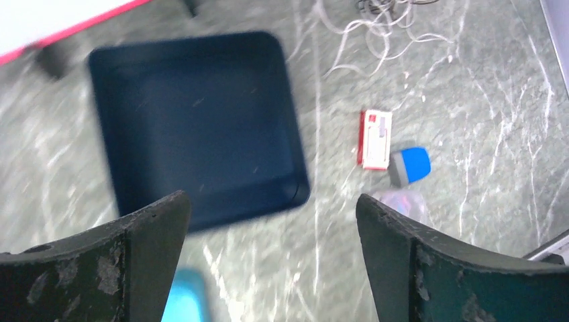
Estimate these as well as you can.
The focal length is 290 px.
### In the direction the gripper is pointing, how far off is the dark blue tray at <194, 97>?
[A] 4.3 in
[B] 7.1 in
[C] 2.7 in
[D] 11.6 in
[B] 7.1 in

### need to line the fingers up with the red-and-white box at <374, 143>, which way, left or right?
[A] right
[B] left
[A] right

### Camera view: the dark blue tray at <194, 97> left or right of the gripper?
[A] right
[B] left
[B] left

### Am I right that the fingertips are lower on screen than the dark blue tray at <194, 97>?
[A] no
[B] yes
[B] yes

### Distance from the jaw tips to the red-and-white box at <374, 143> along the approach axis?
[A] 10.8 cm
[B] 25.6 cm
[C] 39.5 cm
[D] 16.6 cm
[D] 16.6 cm

